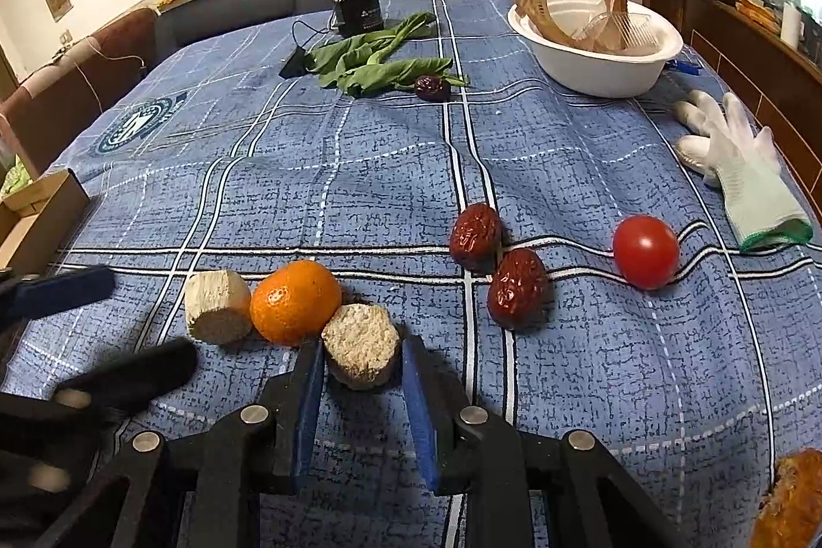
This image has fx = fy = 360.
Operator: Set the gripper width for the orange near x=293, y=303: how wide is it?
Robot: 35 millimeters
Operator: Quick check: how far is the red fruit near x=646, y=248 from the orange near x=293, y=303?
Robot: 137 millimeters
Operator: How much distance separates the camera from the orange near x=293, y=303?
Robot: 122 millimeters
